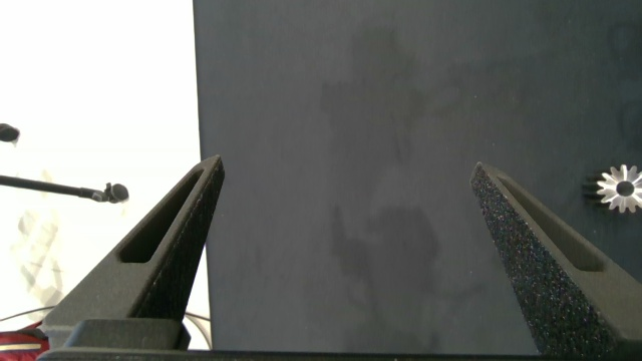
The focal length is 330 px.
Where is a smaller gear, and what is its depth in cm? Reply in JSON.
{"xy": [620, 186], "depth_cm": 33.3}
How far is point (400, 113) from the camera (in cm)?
41.7
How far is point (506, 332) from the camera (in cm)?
38.0
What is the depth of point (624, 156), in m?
0.361
